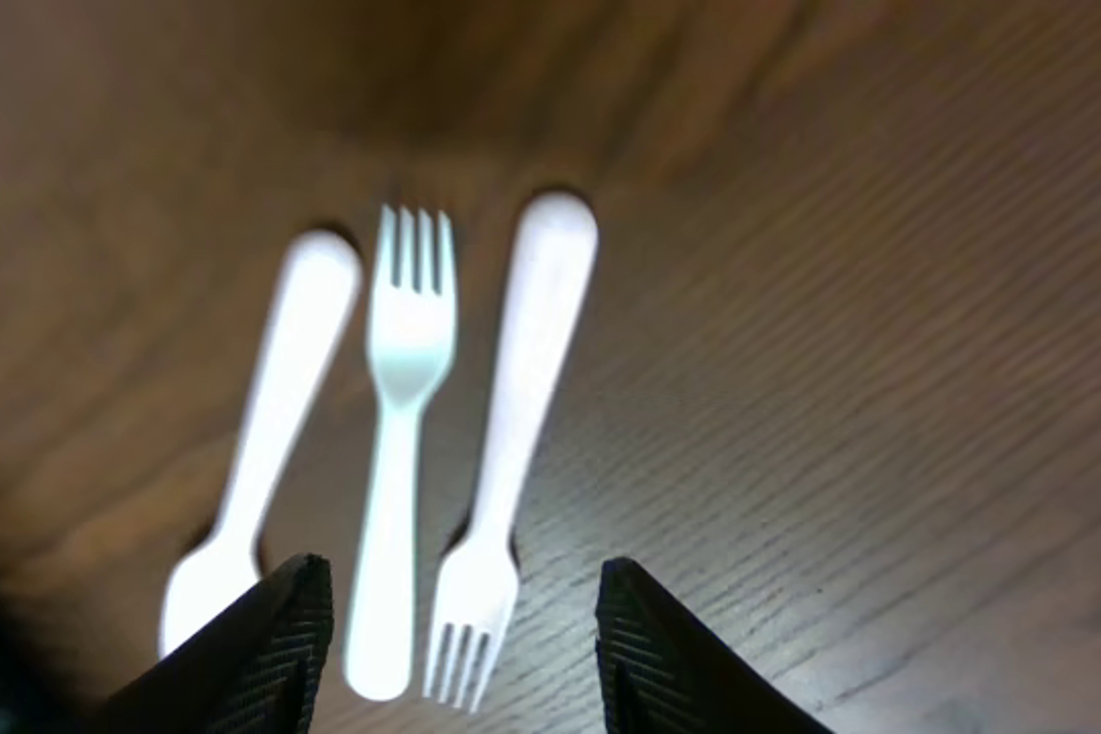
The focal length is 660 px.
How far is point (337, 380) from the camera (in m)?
0.21
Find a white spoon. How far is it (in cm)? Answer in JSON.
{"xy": [215, 573], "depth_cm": 22.6}
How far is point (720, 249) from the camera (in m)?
0.18
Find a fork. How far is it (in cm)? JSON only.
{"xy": [478, 584], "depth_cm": 21.3}
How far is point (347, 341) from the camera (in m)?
0.20
